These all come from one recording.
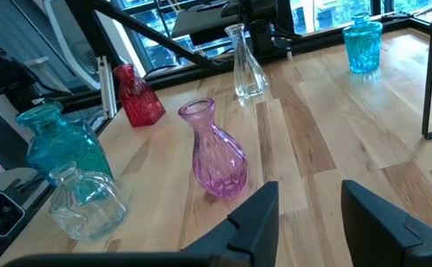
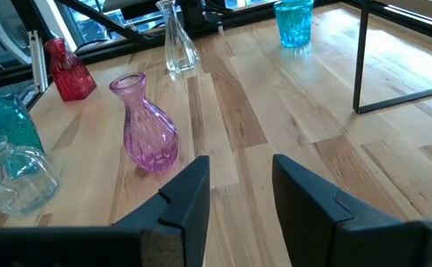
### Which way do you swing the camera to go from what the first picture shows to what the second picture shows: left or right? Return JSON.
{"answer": "right"}

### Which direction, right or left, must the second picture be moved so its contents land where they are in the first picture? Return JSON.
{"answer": "right"}

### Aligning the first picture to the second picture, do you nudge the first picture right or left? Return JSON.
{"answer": "left"}

